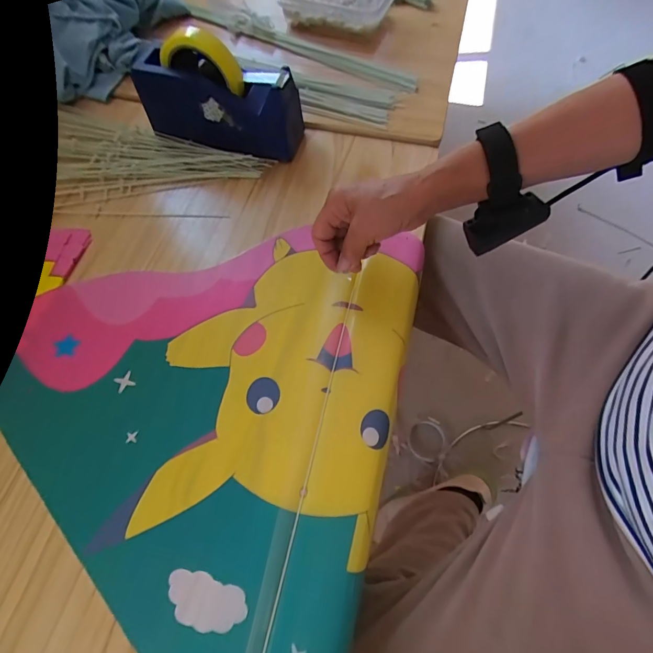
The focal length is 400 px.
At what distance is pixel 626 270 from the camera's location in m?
1.003

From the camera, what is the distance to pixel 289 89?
1.622ft

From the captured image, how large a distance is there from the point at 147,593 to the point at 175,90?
1.772 ft

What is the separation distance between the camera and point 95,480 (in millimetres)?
376

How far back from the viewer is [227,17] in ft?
2.191

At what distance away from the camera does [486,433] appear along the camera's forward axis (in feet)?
2.910

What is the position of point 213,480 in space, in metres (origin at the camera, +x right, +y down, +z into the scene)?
(-0.106, 0.144, 0.377)

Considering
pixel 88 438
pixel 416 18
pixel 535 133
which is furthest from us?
pixel 416 18

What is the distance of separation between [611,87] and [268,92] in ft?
1.134

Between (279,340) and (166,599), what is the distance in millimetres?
250

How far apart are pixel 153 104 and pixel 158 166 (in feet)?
0.245

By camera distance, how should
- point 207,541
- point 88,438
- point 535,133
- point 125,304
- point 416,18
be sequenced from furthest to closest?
point 416,18 > point 125,304 > point 88,438 > point 207,541 > point 535,133

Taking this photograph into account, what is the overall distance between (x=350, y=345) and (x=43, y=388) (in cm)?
32.4

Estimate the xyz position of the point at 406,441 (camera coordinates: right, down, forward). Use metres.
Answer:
(0.175, 0.252, 0.875)

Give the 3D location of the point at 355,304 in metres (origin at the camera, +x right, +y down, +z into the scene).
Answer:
(0.032, -0.024, 0.445)

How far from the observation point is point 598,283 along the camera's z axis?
43.4 centimetres

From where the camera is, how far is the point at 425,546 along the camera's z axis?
1.817 feet

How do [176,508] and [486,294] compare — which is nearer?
[176,508]

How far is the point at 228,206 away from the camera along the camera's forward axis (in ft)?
1.685

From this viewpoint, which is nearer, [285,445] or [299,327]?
[285,445]

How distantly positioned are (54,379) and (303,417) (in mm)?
268

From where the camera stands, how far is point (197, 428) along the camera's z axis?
1.311 feet

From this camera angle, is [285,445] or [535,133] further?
[285,445]
